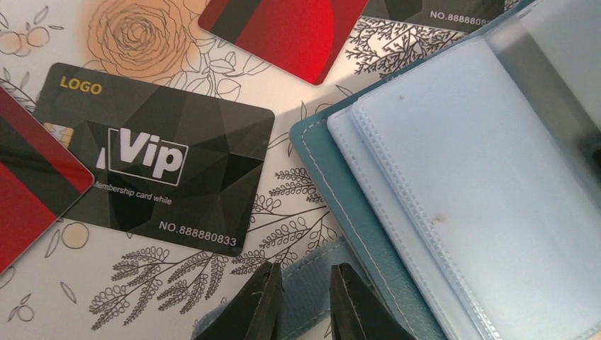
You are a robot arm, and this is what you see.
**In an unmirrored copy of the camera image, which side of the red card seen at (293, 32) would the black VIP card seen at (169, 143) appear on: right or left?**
left

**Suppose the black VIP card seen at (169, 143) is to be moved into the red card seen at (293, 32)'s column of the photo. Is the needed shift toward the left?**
no

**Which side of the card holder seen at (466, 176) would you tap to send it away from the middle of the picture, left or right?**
left

